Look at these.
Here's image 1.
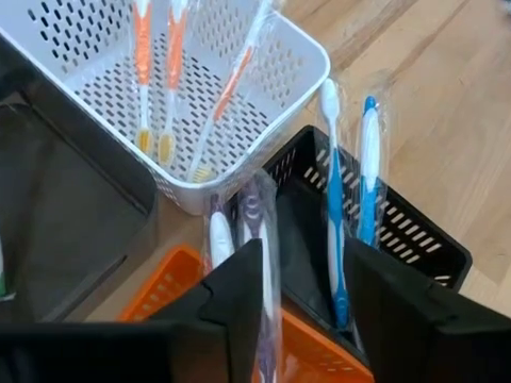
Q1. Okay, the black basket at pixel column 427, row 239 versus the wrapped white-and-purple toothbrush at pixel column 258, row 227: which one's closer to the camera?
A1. the wrapped white-and-purple toothbrush

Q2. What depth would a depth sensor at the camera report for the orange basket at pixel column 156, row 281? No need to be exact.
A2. ~21 cm

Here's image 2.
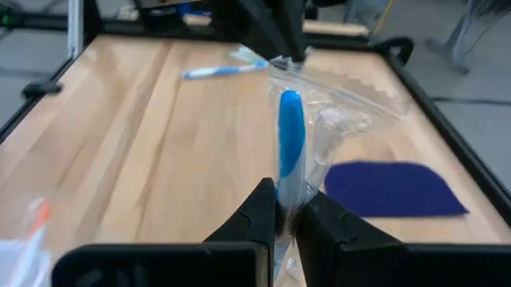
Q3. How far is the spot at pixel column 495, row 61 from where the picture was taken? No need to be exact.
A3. ~273 cm

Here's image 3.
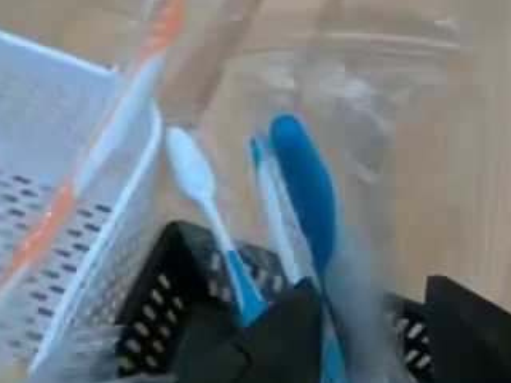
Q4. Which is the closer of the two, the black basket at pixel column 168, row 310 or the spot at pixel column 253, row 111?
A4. the black basket at pixel column 168, row 310

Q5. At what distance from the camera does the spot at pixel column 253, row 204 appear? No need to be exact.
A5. ~27 cm

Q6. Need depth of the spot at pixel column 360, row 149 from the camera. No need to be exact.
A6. ~29 cm

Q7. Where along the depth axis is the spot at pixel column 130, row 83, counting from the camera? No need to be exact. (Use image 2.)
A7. ~51 cm

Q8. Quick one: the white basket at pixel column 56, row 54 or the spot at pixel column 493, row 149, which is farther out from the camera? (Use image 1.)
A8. the spot at pixel column 493, row 149

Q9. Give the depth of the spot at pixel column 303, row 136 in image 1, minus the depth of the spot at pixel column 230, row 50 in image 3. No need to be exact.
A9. -6 cm

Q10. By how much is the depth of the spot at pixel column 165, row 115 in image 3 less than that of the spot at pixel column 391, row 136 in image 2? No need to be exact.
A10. 17 cm

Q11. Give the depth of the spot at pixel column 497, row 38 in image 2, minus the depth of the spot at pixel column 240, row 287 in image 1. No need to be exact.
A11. 313 cm

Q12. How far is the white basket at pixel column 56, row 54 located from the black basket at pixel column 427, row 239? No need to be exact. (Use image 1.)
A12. ~32 cm

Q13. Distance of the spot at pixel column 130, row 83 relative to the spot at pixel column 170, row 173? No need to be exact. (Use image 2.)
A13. ~24 cm

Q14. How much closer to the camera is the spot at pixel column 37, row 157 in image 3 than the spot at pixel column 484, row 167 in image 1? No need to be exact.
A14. 7 cm

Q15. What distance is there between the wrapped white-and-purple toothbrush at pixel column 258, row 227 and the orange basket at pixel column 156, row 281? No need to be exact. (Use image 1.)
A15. ~7 cm

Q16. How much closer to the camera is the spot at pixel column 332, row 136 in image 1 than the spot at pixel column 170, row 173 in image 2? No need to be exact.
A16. 12 cm

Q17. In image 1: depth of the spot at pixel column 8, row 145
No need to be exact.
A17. ~28 cm

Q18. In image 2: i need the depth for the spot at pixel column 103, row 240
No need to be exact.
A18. ~30 cm

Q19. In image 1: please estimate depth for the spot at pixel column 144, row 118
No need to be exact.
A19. ~28 cm

